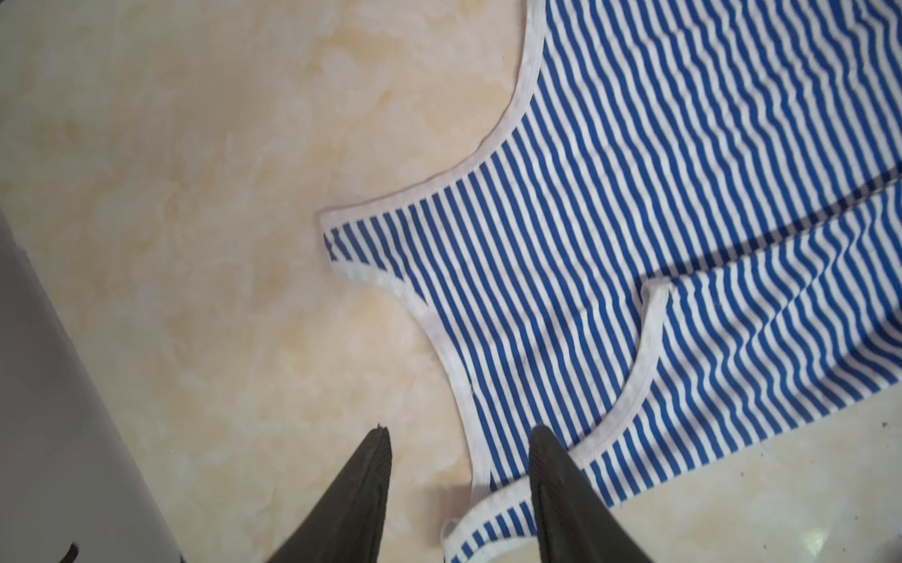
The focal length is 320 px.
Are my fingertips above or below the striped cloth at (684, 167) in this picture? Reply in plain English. The fingertips appear below the striped cloth at (684, 167) in the picture.
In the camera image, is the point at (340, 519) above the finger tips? No.
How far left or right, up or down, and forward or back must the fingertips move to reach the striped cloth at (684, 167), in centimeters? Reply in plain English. 15.0cm to the right, 5.3cm up and 14.9cm forward in the gripper frame.
